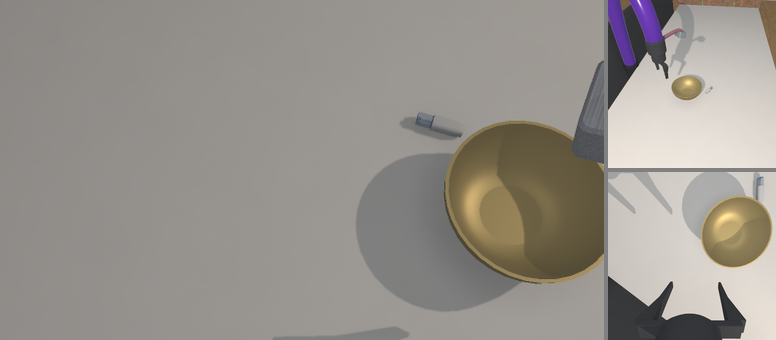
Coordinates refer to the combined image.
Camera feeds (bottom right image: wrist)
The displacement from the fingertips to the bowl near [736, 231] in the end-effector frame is 9.5 cm to the right, 7.2 cm up and 11.2 cm forward.
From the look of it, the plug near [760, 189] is 21.9 cm from the camera.
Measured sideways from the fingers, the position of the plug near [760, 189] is 13.3 cm to the right.
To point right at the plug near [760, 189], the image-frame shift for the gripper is up.
